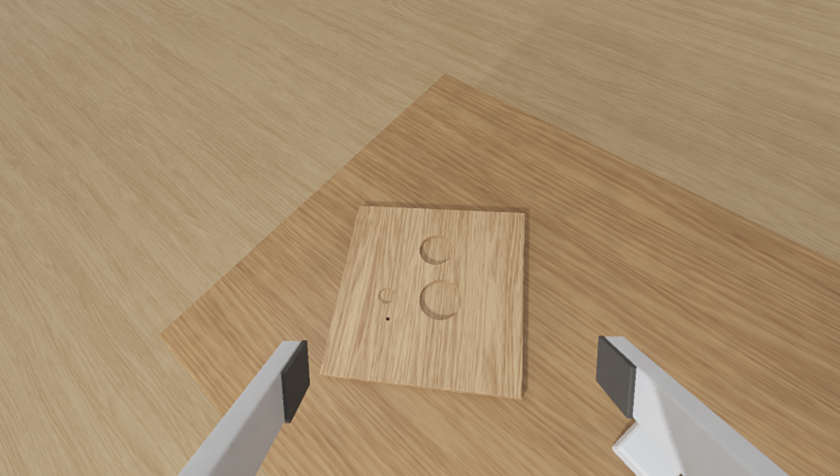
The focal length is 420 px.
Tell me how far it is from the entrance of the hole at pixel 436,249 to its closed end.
about 0.007m
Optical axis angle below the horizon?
about 60 deg
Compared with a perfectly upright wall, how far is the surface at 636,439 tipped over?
about 89 deg
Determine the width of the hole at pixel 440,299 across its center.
about 0.044m
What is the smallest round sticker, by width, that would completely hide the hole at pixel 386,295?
about 0.018m
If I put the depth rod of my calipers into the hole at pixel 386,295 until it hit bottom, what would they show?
about 0.004m
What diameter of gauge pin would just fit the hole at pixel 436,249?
about 0.037m
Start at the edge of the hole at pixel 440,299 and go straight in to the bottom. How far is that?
about 0.007m
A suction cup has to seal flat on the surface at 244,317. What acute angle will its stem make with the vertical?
about 0 deg
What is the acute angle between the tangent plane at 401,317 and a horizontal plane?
about 0 deg
